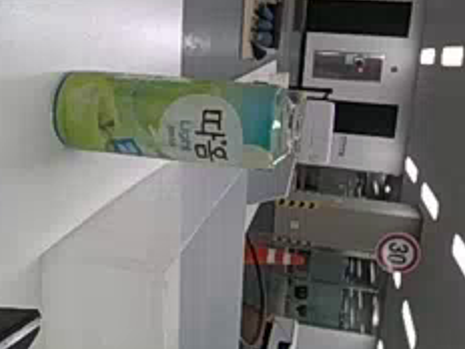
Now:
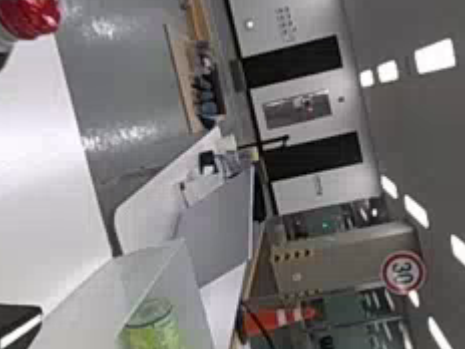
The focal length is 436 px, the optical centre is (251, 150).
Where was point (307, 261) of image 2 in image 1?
[309, 214]
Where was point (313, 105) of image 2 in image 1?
[364, 66]
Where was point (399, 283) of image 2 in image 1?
[390, 262]
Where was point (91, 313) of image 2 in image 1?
[167, 204]
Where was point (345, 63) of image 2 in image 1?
[411, 34]
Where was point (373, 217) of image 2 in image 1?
[385, 193]
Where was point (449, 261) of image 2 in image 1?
[445, 257]
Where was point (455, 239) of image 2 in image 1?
[458, 239]
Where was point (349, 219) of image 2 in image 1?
[360, 187]
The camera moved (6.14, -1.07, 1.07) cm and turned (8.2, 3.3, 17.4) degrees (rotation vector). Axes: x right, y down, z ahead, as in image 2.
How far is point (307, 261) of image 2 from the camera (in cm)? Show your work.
In image 1: (309, 214)
Lens distortion: small
Corrected for the turn = (309, 214) rotated by (-8.2, -3.3, -17.4) degrees = (312, 261)
Shift in x = 312 - 307 = 5 px, too small to triangulate
Depth ≈ 584.1 cm
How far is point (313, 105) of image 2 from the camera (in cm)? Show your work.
In image 1: (364, 66)
Lens distortion: small
Corrected for the turn = (364, 66) rotated by (-8.2, -3.3, -17.4) degrees = (316, 104)
Shift in x = 316 - 313 = 3 px, too small to triangulate
Depth ≈ 702.8 cm
